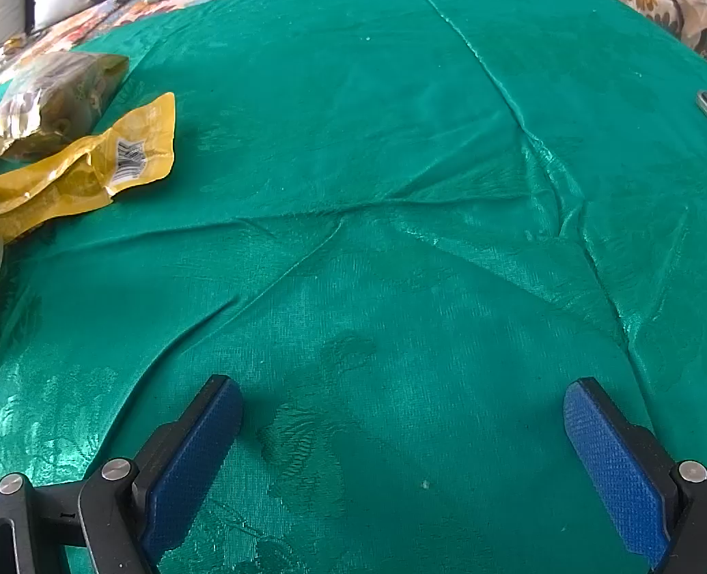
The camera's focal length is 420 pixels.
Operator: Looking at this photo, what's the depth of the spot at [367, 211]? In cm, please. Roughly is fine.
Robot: 16 cm
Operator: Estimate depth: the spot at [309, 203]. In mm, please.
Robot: 161 mm
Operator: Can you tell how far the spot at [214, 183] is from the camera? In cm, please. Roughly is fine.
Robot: 18 cm
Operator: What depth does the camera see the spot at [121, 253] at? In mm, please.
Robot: 158 mm
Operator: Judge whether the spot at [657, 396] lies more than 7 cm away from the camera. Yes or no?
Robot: Yes
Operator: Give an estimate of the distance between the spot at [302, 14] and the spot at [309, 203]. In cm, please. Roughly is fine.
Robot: 23 cm
